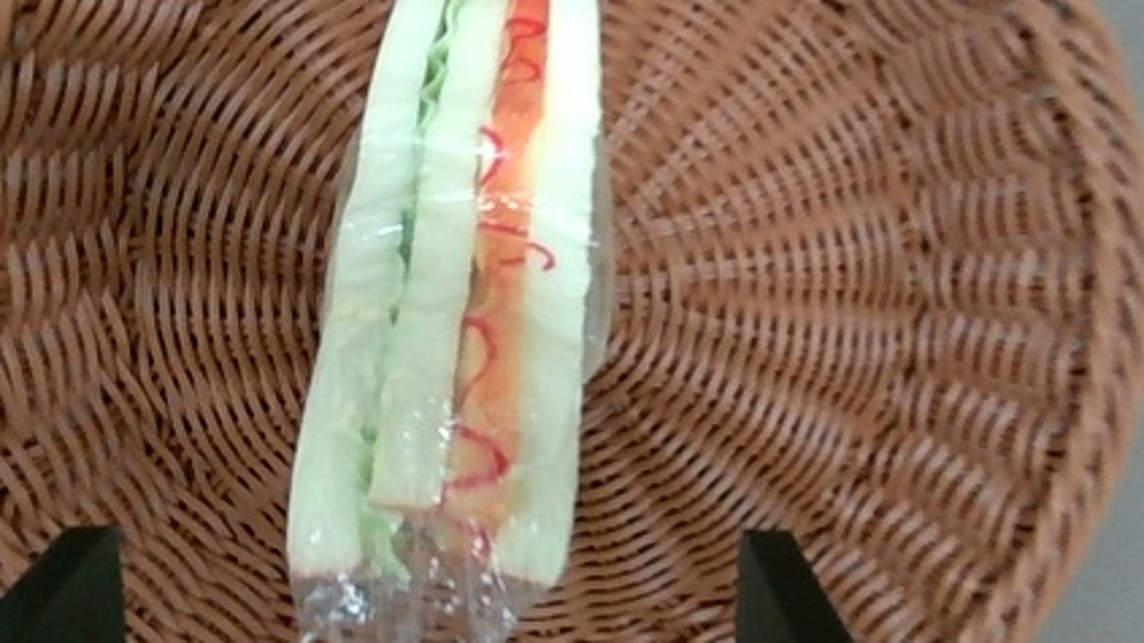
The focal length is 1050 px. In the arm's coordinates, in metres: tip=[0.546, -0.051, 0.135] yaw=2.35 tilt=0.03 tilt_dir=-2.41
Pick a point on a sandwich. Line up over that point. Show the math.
Sandwich: at (469, 279)
Going straight down, the gripper lands at: (442, 517)
Gap right in the image: about 0.004 m
Gap up in the image: about 0.034 m
Image right, in the arm's axes = (cos(yaw), sin(yaw)) = (cos(2.35), sin(2.35)) = (-0.703, 0.711)
Image up, in the arm's axes = (-sin(yaw), cos(yaw)) = (-0.711, -0.703)
Move = gap right * image right + gap up * image up = 0.004 * (-0.703, 0.711) + 0.034 * (-0.711, -0.703) = (-0.027, -0.021) m
Target = tip + move = (0.546, -0.051) + (-0.027, -0.021) = (0.519, -0.072) m
Length of the move = sqrt((-0.027)^2 + (-0.021)^2) = 0.034 m
Lined up before moving (within 0.02 m)? 0.034 >= 0.02, so no
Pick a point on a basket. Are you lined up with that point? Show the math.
Basket: at (861, 87)
Going straight down, the gripper lands at: (442, 517)
Gap right in the image: about 0.105 m
Gap up in the image: about 0.066 m
Image right, in the arm's axes = (cos(yaw), sin(yaw)) = (cos(2.35), sin(2.35)) = (-0.703, 0.711)
Image up, in the arm's axes = (-sin(yaw), cos(yaw)) = (-0.711, -0.703)
Move = gap right * image right + gap up * image up = 0.105 * (-0.703, 0.711) + 0.066 * (-0.711, -0.703) = (-0.121, 0.028) m
Target = tip + move = (0.546, -0.051) + (-0.121, 0.028) = (0.425, -0.023) m
Length of the move = sqrt((-0.121)^2 + 0.028^2) = 0.124 m
Lined up (within 0.02 m)? 0.124 >= 0.02, so no
